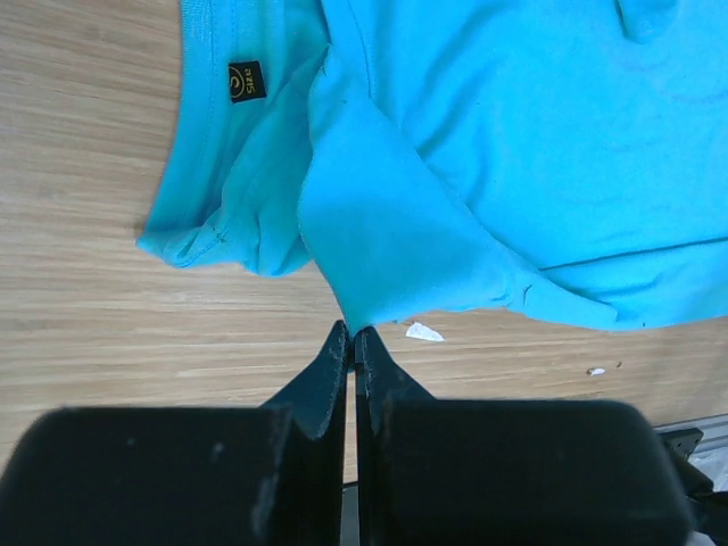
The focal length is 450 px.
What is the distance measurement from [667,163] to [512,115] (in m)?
0.164

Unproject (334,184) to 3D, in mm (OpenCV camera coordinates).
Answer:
(-12, -36, 179)

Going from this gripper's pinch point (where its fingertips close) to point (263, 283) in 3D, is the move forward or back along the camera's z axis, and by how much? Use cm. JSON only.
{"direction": "forward", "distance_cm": 10.7}

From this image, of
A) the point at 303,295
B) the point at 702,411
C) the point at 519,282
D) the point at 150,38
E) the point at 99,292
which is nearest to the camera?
the point at 150,38

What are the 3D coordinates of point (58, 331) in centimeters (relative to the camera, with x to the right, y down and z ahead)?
(-15.5, 2.8, 22.4)

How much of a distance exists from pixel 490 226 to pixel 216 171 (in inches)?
7.03

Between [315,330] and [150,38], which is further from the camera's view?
[315,330]

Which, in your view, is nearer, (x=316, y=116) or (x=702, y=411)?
(x=316, y=116)

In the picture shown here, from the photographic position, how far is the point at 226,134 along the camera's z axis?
8.32 inches

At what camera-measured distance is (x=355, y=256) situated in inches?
6.64

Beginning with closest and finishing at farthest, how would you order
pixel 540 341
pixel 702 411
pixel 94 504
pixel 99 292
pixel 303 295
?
pixel 94 504
pixel 99 292
pixel 303 295
pixel 540 341
pixel 702 411

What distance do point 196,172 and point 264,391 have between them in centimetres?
14.8

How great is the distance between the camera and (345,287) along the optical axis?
0.160 metres

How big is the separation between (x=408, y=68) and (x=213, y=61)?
3.84 inches

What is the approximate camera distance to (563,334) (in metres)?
0.390

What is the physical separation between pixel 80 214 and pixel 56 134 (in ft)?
0.117

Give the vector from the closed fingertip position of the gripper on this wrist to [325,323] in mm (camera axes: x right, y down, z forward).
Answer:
(-22, 12, 136)

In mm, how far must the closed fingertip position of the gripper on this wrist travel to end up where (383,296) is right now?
21

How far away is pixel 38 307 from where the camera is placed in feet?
0.704

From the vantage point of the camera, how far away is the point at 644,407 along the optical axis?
0.511m

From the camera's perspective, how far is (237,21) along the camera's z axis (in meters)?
0.192

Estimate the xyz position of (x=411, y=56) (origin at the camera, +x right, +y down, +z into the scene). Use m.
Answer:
(0.024, -0.113, 0.229)

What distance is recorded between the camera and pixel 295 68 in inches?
8.09

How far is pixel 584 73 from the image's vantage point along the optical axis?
275 millimetres

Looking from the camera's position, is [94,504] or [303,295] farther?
[303,295]

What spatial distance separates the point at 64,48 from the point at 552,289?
31.6cm

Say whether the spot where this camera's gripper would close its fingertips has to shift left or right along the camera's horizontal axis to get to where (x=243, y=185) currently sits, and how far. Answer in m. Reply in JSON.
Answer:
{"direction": "left", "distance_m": 0.052}
